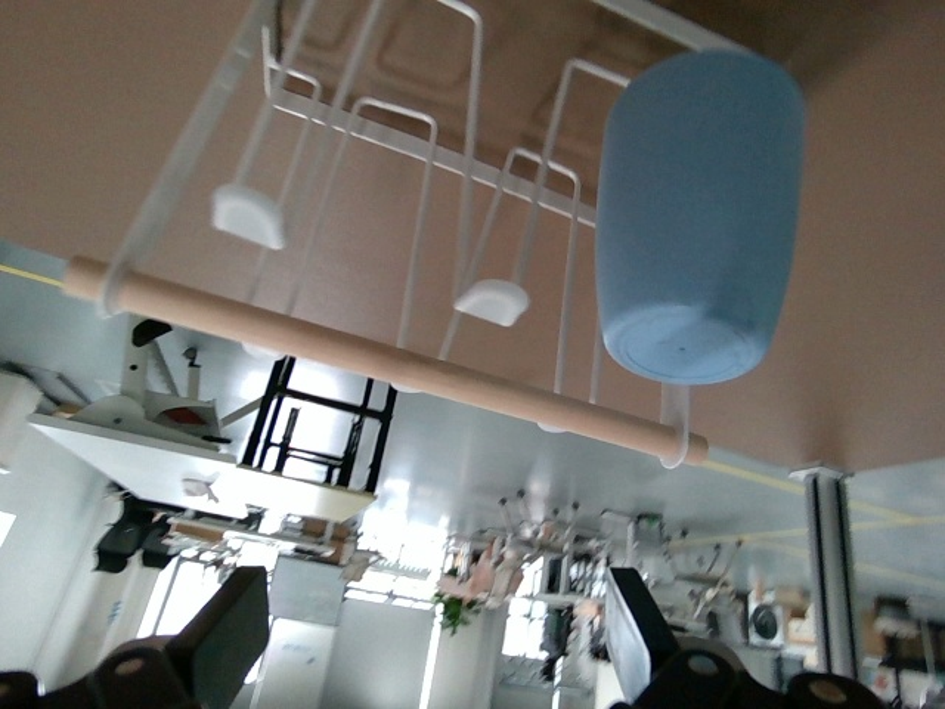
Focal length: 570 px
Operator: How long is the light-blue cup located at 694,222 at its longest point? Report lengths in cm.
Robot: 12.1 centimeters
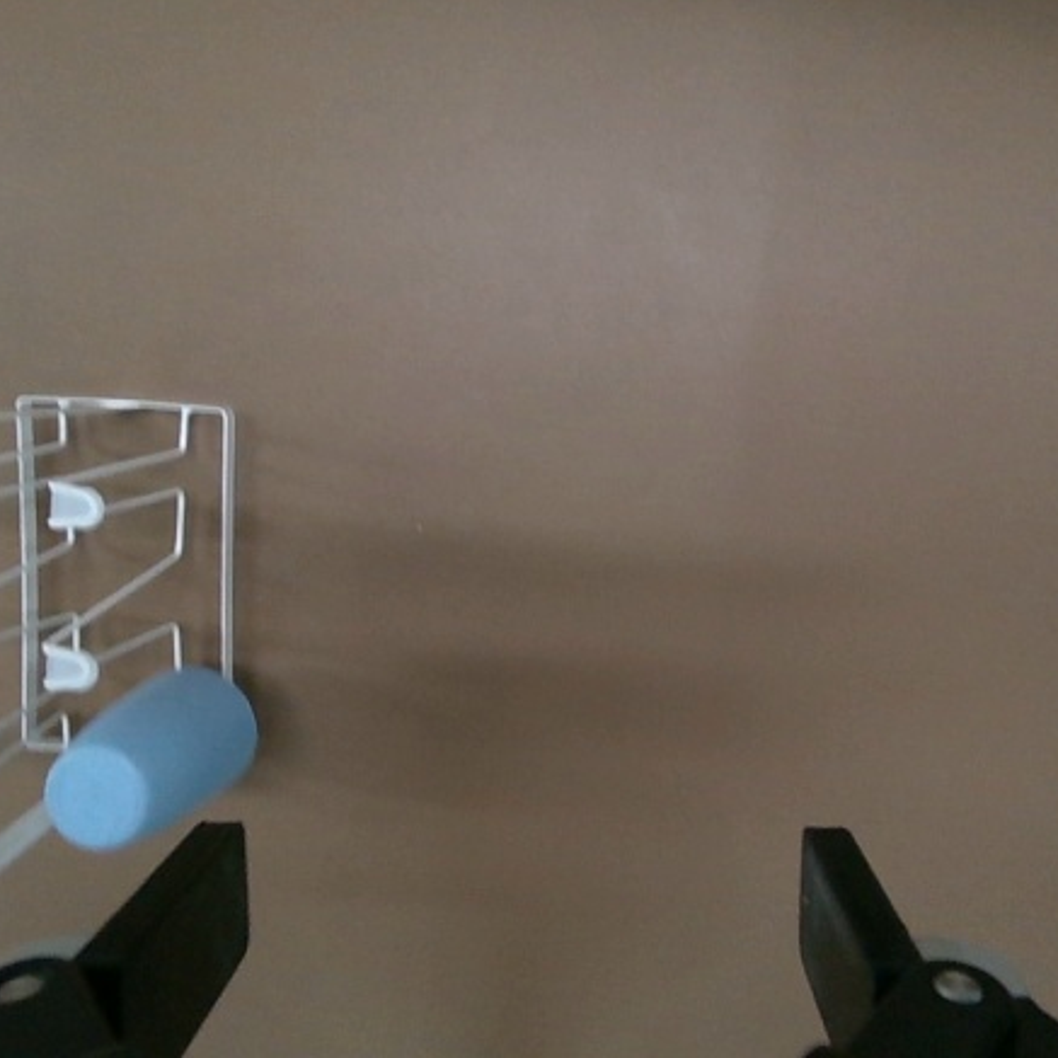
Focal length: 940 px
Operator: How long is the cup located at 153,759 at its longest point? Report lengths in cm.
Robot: 12.8 centimeters
